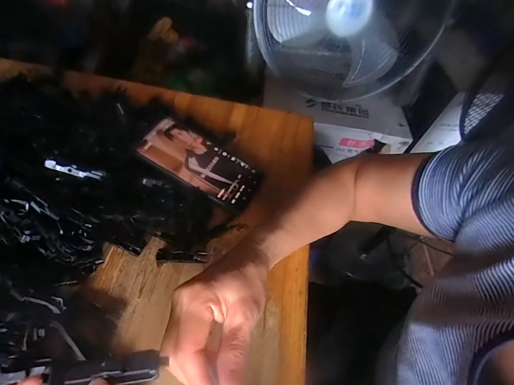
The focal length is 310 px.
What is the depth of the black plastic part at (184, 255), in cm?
34.6
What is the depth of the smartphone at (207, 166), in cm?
40.0
